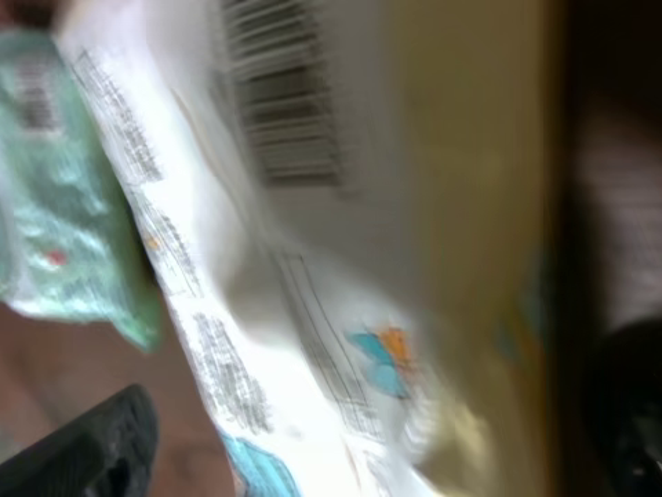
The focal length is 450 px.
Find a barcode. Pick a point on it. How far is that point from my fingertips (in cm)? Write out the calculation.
Where the fingertips would meet: pixel (361, 411), depth ≈ 9.5 cm
Barcode: pixel (33, 69), depth ≈ 14.7 cm
Forward = object depth − fingertip depth = 14.7 − 9.5 = 5.2 cm
Right of the fingertips ≈ -10.9 cm
Down from the fingertips ≈ -9.3 cm
Total distance = √(forward² + right² + down²) = √(5.2² + (-10.9)² + (-9.3)²) = 15.2 cm
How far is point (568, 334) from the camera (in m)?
0.09
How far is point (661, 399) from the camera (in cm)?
7.6
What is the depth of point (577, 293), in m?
0.09
